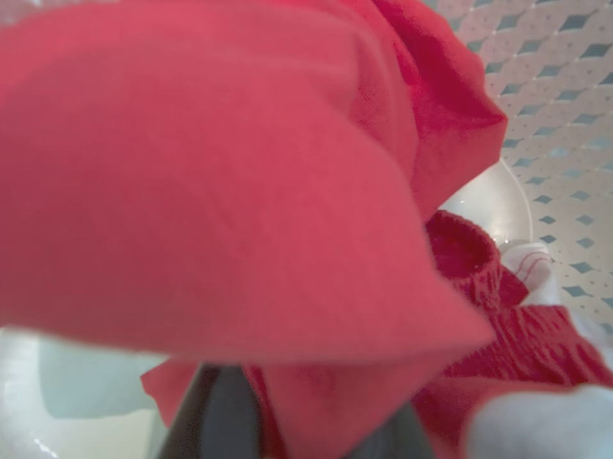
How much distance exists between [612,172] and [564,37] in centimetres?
6.2

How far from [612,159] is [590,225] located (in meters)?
0.037

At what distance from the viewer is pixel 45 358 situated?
11.8 centimetres

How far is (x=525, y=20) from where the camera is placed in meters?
0.106

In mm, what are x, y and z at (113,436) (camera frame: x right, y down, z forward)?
(-85, 92, 132)

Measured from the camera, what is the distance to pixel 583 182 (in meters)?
0.141

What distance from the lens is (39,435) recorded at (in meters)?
0.117

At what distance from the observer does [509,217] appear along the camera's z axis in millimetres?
176

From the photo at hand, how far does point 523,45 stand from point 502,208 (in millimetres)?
88

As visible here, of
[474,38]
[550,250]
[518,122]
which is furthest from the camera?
[550,250]

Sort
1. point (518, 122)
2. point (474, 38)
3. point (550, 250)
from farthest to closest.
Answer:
point (550, 250)
point (518, 122)
point (474, 38)

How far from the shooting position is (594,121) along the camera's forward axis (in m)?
0.120

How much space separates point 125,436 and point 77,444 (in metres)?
0.019

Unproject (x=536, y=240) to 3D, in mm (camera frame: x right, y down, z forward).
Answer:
(125, 6, 174)

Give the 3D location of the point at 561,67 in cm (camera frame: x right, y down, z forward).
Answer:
(9.3, -5.9, 11.2)

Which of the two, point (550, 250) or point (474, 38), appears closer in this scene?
point (474, 38)

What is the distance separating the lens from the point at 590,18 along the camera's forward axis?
95mm

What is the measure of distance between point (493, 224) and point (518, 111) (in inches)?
2.54

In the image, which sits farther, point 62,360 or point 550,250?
point 550,250

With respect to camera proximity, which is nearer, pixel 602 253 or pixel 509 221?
pixel 602 253

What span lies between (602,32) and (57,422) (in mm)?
246

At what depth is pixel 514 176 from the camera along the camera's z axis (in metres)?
0.164

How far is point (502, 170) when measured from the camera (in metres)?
0.165
